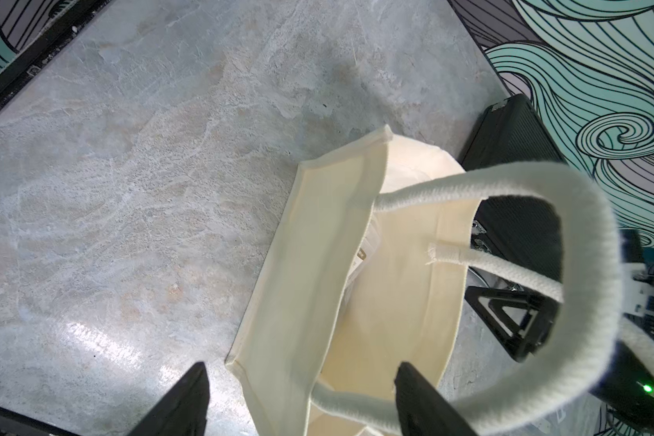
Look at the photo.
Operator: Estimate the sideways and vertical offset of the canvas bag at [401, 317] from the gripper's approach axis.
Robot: right by 9.7 cm, down by 10.5 cm
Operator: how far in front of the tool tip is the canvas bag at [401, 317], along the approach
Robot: 12.6 cm
